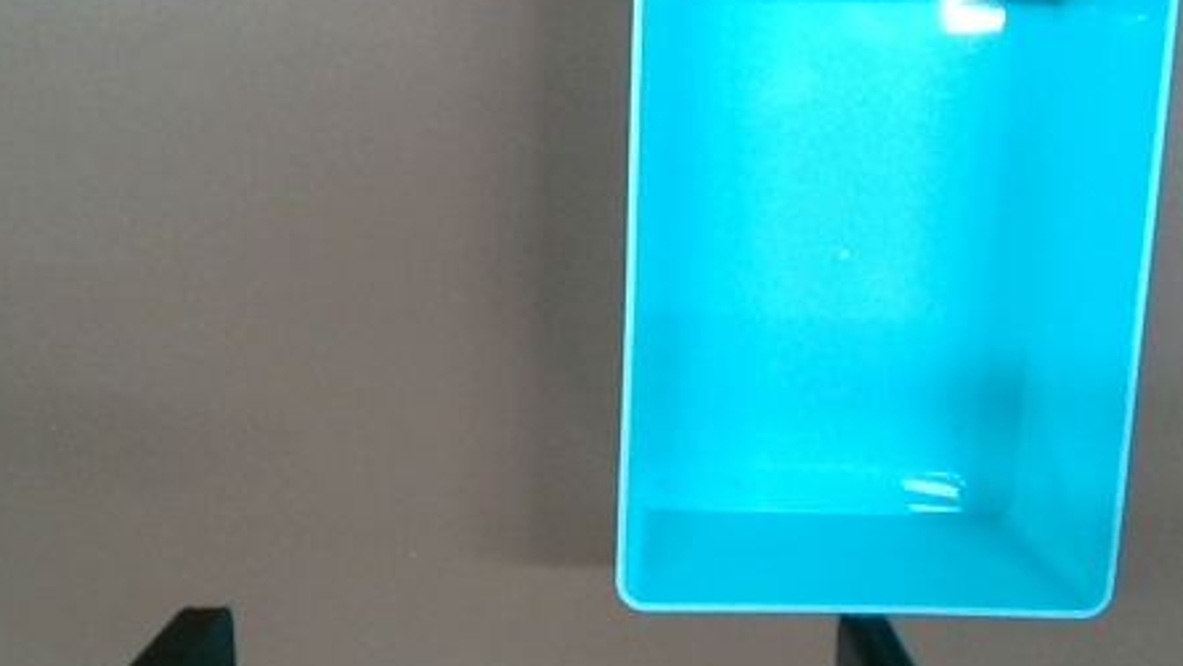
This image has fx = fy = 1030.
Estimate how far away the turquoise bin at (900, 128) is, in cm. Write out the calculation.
Physical span: about 25.0 cm
Opposite edges: (629, 263), (1146, 278)
Span in pixels = sqrt((1146 - 629)^2 + (278 - 263)^2) = 517 px
Distance from the camera = focal length * physical span / span in pixels = 1030 * 25.0 / 517 = 49.8 cm
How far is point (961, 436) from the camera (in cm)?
57.1
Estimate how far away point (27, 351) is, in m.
0.56
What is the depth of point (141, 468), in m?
0.57
